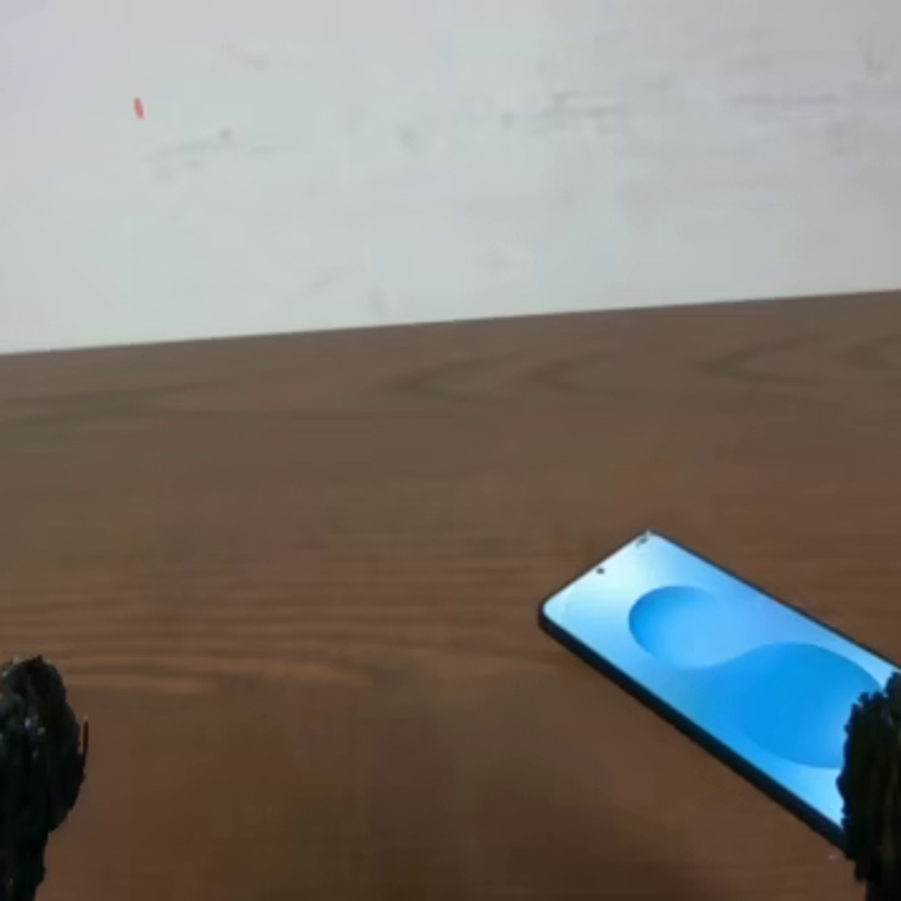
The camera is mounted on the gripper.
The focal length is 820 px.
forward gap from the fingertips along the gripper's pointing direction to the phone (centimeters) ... 16.5
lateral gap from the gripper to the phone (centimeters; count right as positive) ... 10.7
